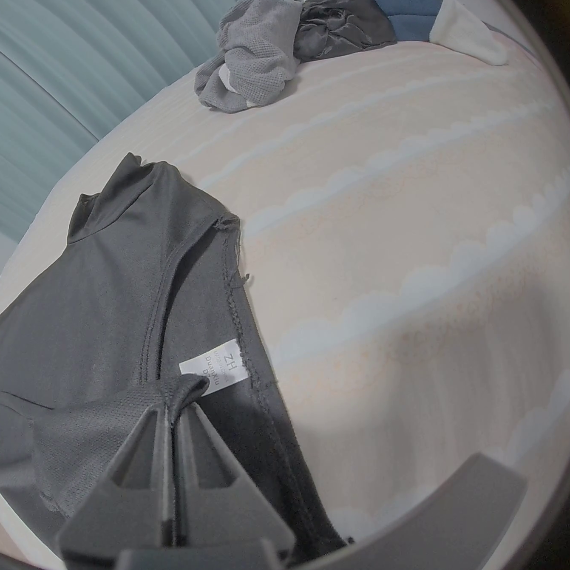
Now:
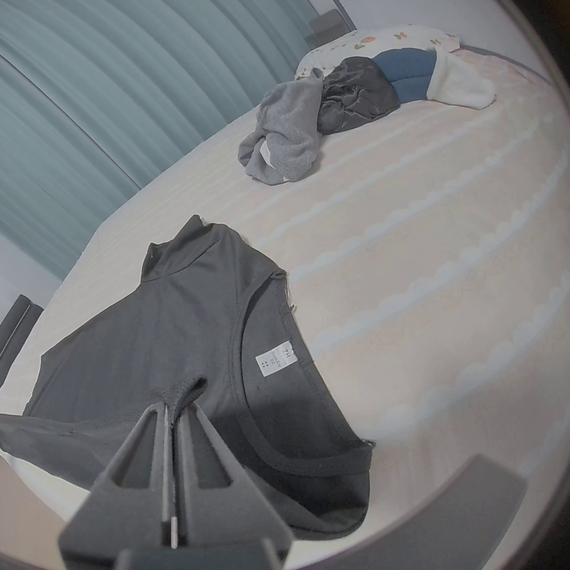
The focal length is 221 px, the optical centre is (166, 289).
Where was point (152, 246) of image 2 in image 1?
[83, 198]
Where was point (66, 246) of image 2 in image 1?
[24, 209]
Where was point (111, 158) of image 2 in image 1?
[67, 109]
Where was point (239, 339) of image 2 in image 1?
[161, 323]
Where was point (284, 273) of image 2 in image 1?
[236, 221]
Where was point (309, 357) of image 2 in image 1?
[269, 373]
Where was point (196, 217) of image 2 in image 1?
[130, 155]
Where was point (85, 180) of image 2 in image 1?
[39, 135]
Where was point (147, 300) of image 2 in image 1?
[72, 266]
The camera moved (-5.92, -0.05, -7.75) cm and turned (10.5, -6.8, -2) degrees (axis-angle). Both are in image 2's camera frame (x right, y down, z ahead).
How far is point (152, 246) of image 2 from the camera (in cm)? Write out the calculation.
Same point in image 1: (83, 198)
Lens distortion: too large to triangulate
Depth by eye ≈ 43.5 cm
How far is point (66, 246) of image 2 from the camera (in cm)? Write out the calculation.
Same point in image 1: (24, 209)
Lens distortion: too large to triangulate
Depth by eye ≈ 222.1 cm
